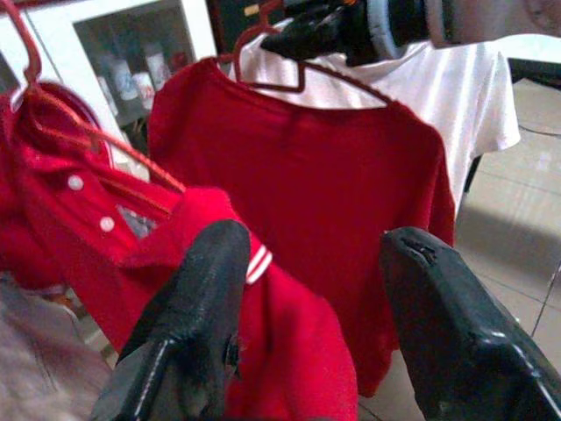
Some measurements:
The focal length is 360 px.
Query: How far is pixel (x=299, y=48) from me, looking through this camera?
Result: 28.5 centimeters
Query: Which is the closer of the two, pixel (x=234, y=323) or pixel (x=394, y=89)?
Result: Pixel (x=234, y=323)
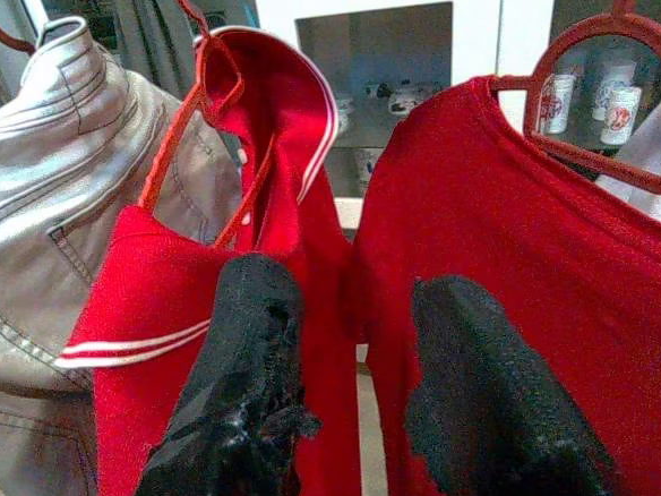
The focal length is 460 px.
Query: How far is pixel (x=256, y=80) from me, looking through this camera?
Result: 30.6 centimeters
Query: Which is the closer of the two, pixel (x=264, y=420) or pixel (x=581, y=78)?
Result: Pixel (x=264, y=420)
